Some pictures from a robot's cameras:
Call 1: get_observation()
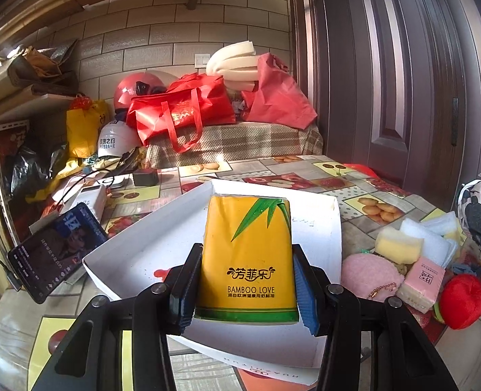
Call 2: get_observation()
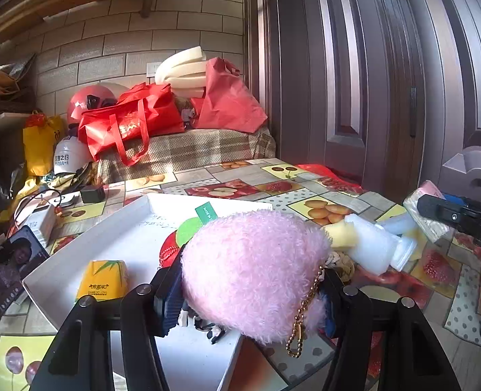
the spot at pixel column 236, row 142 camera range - 810 mm.
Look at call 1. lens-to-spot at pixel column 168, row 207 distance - 313 mm.
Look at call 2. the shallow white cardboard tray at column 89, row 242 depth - 244 mm.
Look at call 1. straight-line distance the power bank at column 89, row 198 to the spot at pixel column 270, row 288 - 407 mm.
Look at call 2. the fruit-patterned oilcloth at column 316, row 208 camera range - 406 mm.
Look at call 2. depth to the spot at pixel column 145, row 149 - 652 mm.
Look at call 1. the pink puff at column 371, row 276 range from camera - 162 mm.
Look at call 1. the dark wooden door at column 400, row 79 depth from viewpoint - 559 mm.
